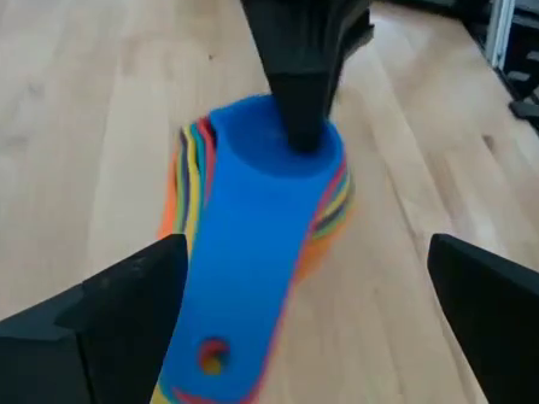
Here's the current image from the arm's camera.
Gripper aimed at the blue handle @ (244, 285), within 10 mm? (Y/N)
N
